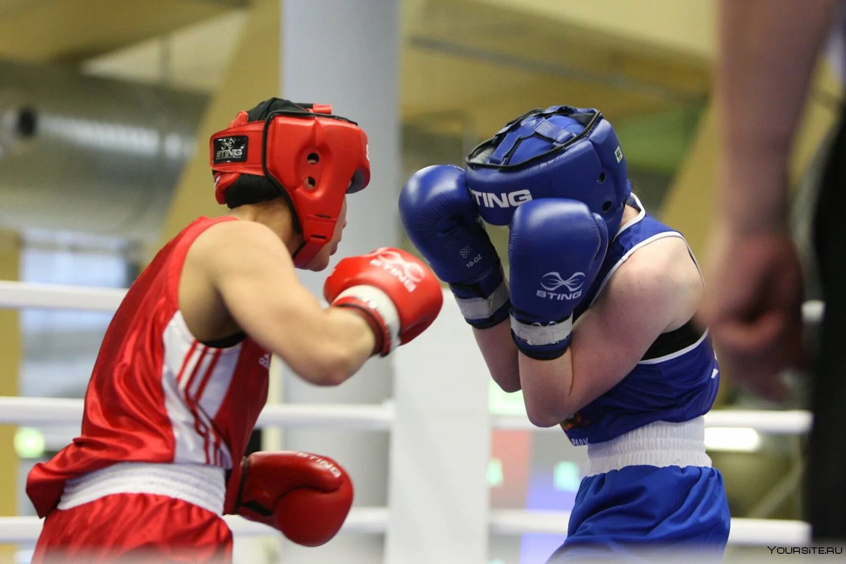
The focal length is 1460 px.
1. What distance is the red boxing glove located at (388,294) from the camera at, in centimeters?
About 238.2 centimeters
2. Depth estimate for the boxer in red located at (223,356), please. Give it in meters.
About 2.346 meters
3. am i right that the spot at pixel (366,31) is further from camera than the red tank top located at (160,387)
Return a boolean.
True
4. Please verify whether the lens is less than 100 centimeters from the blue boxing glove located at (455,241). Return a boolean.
False
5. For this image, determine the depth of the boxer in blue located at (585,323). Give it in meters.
About 2.494 meters
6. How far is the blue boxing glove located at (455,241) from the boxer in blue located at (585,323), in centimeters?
About 28.3 centimeters
